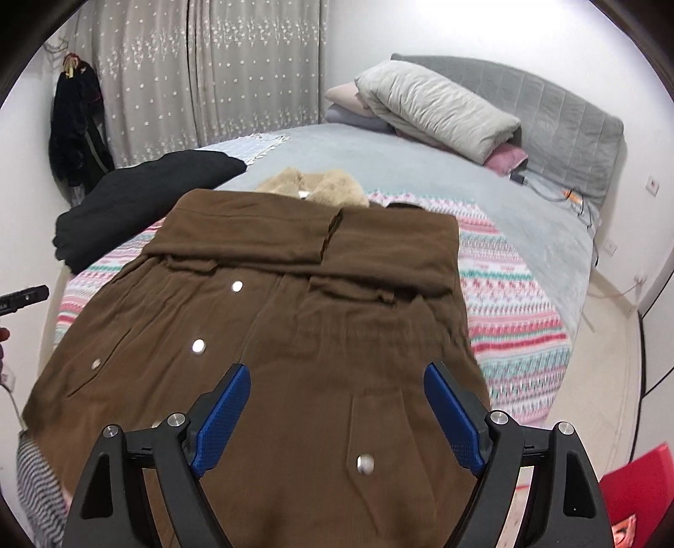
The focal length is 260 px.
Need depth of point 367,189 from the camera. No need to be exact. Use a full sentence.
Point 367,189 lies at roughly 63 centimetres from the camera.

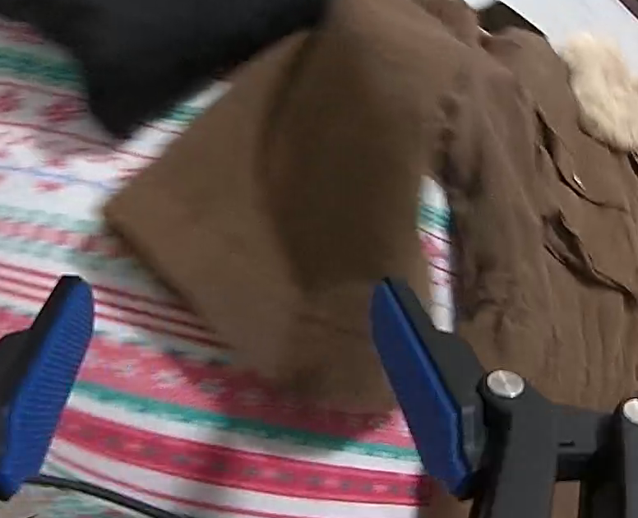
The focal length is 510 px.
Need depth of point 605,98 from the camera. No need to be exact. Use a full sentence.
Point 605,98 lies at roughly 46 centimetres from the camera.

